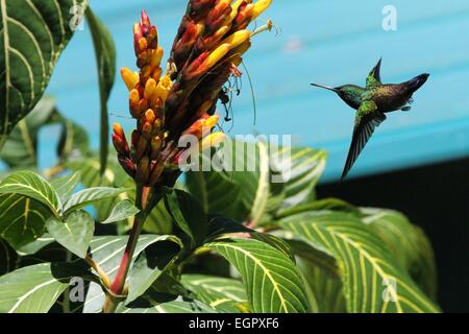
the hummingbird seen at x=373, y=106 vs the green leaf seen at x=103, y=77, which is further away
The green leaf, it's more distant.
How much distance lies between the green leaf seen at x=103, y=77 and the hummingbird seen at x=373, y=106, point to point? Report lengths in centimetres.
About 28.4 centimetres, straight-line.
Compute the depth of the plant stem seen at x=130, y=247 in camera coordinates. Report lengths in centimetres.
Approximately 88.1 centimetres.
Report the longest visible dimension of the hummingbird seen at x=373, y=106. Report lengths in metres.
I'd put the hummingbird seen at x=373, y=106 at 0.088 metres.
